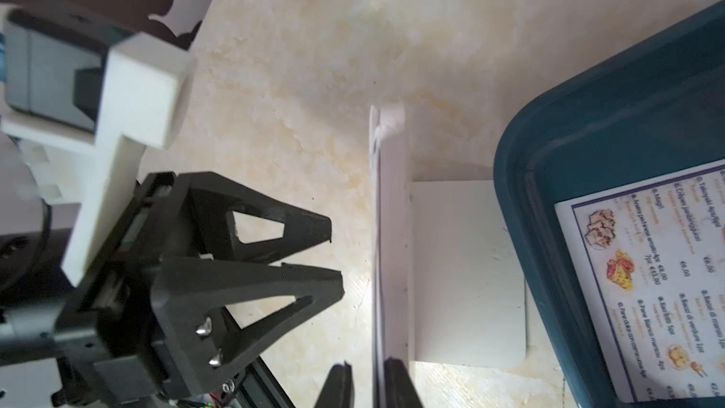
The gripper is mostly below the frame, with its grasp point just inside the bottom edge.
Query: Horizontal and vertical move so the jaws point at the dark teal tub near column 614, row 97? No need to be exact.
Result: 174 mm to the right, then 47 mm up.
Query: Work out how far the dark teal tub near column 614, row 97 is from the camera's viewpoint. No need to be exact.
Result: 227 mm.
